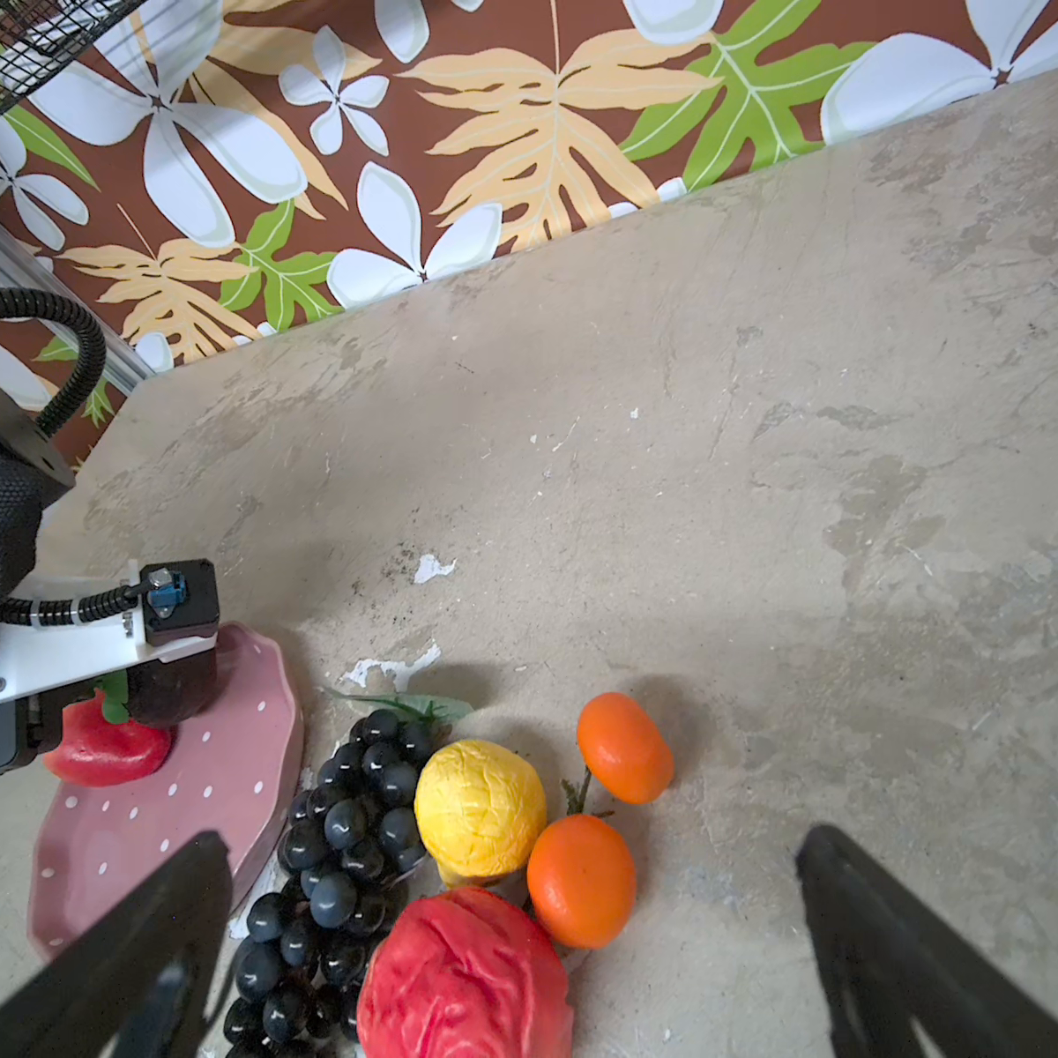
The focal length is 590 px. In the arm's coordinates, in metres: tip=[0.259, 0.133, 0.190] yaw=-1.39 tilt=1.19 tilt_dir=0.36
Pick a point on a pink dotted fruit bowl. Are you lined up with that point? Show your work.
Pink dotted fruit bowl: at (225, 780)
Where the gripper would land if lowered straight down: (712, 975)
Gap right in the image ≈ -0.262 m
Gap up in the image ≈ 0.095 m
Image right, in the arm's axes = (cos(yaw), sin(yaw)) = (cos(-1.39), sin(-1.39)) = (0.180, -0.984)
Image up, in the arm's axes = (-sin(yaw), cos(yaw)) = (0.984, 0.180)
Move = gap right × image right + gap up × image up = -0.262 × (0.180, -0.984) + 0.095 × (0.984, 0.180) = (0.046, 0.275) m
Goal = tip + move = (0.259, 0.133) + (0.046, 0.275) = (0.305, 0.408) m
Distance to move = √(0.046² + 0.275²) = 0.279 m
Lined up (within 0.02 m)? 0.279 ≥ 0.02, so no
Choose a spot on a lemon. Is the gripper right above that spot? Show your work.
Lemon: at (478, 787)
Where the gripper would land if lowered straight down: (712, 975)
Gap right in the image ≈ -0.074 m
Gap up in the image ≈ 0.057 m
Image right, in the arm's axes = (cos(yaw), sin(yaw)) = (cos(-1.39), sin(-1.39)) = (0.180, -0.984)
Image up, in the arm's axes = (-sin(yaw), cos(yaw)) = (0.984, 0.180)
Move = gap right × image right + gap up × image up = -0.074 × (0.180, -0.984) + 0.057 × (0.984, 0.180) = (0.043, 0.083) m
Goal = tip + move = (0.259, 0.133) + (0.043, 0.083) = (0.302, 0.216) m
Distance to move = √(0.043² + 0.083²) = 0.093 m
Lined up (within 0.02 m)? 0.093 ≥ 0.02, so no
